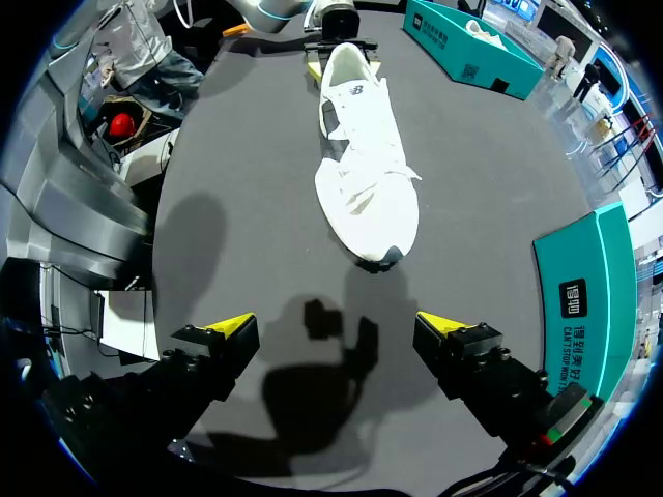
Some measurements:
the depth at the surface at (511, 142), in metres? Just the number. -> 0.313
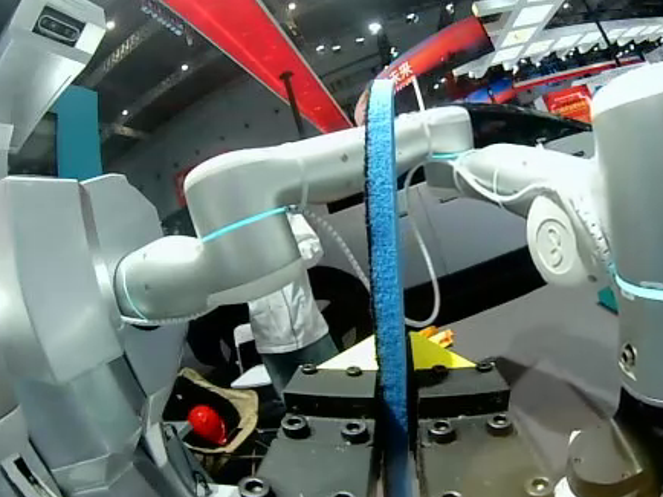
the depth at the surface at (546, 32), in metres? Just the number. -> 5.208
